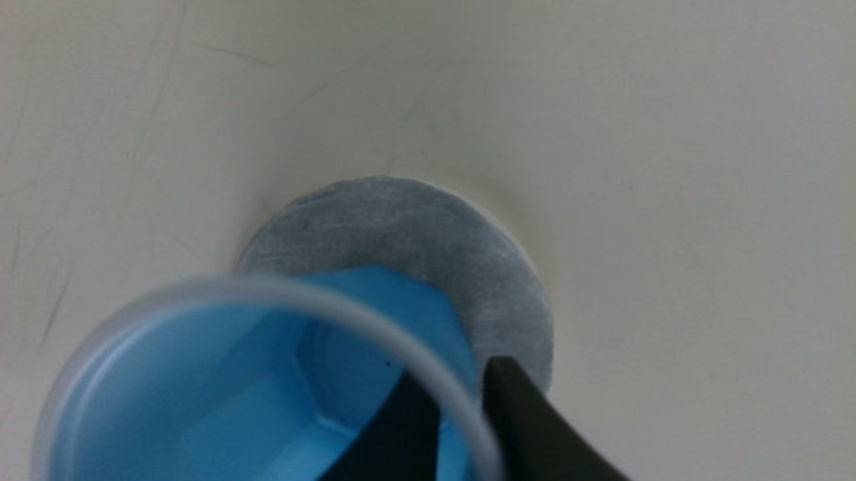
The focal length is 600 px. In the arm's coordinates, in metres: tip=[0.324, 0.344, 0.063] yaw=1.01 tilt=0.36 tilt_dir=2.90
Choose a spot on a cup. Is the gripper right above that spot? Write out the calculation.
Cup: pixel (229, 388)
Where the gripper would land: (461, 387)
Error right in the image ≈ -0.059 m
Error up in the image ≈ -0.005 m
Image right, in the arm's axes = (cos(yaw), sin(yaw)) = (cos(1.01), sin(1.01)) = (0.532, 0.847)
Image up, in the arm's axes = (-sin(yaw), cos(yaw)) = (-0.847, 0.532)
Move = error right * image right + error up * image up = -0.059 * (0.532, 0.847) + (-0.005) * (-0.847, 0.532) = (-0.027, -0.053) m
Target = tip + move = (0.324, 0.344) + (-0.027, -0.053) = (0.297, 0.291) m
Distance to move = sqrt((-0.027)^2 + (-0.053)^2) = 0.059 m
Lined up (within 0.02 m)? 0.059 >= 0.02, so no
